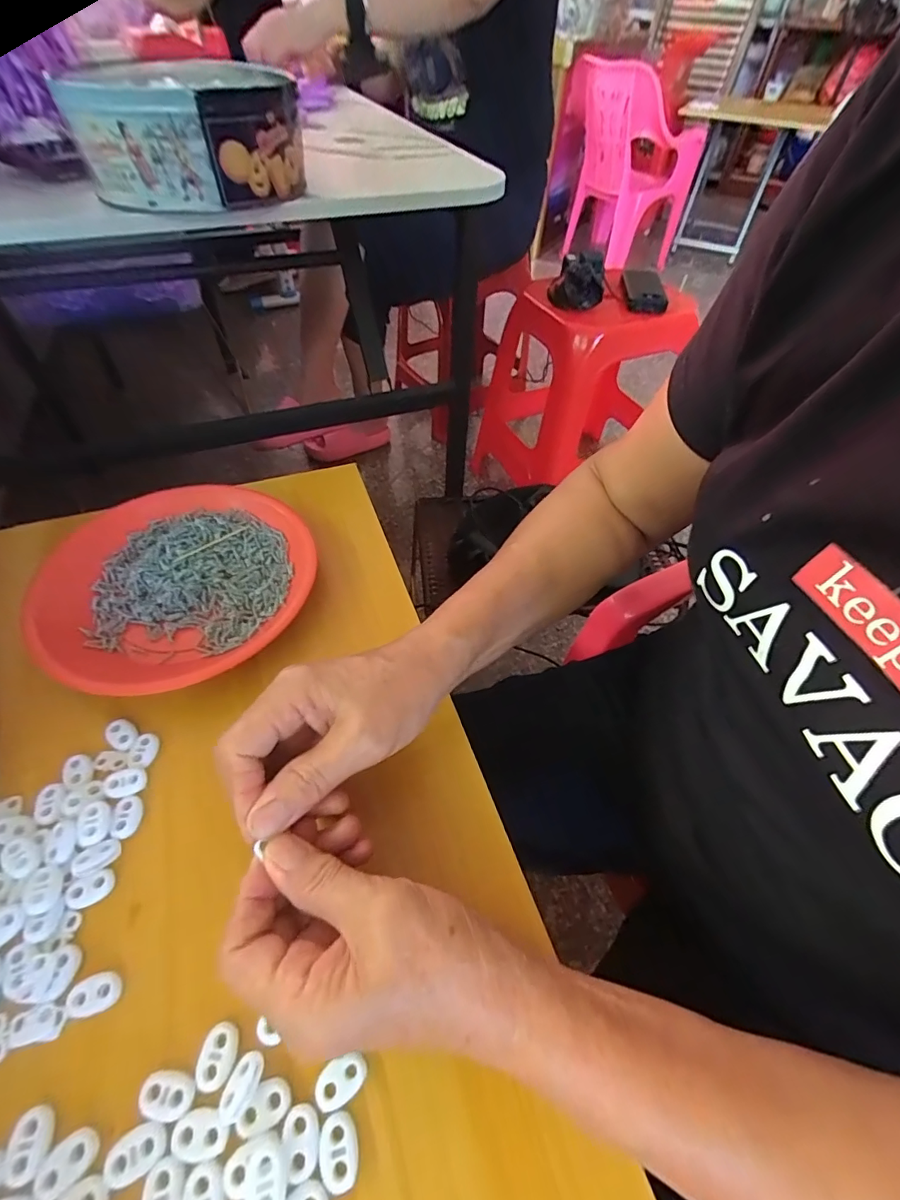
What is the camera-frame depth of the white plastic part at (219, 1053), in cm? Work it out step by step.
Edge pixels: (229, 1022), (205, 1094)
Physical size across the view ≈ 3.4 cm
Apparent size = √((229 − 205)² + (1094 − 1022)²) = 76 px
Focal length ≈ 480 px
Depth = focal length × physical size / apparent size = 480 × 3.4 / 76 = 21.5 cm
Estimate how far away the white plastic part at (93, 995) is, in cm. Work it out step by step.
Edge pixels: (64, 1011), (122, 982)
Physical size across the view ≈ 3.0 cm
Apparent size = √((122 − 64)² + (1011 − 982)²) = 65 px
Depth = focal length × physical size / apparent size = 480 × 3.0 / 65 = 22.2 cm
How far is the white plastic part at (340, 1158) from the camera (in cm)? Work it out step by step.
Edge pixels: (338, 1111), (338, 1196)
Physical size across the view ≈ 3.5 cm
Apparent size = 1196 − 1111 = 85 px
Depth = focal length × physical size / apparent size = 480 × 3.5 / 85 = 19.8 cm
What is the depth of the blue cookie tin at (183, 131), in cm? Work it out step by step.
Edge pixels: (73, 140), (302, 130)
Physical size across the view ≈ 21.7 cm
Apparent size = √((302 − 73)² + (140 − 130)²) = 229 px
Depth = focal length × physical size / apparent size = 480 × 21.7 / 229 = 45.5 cm
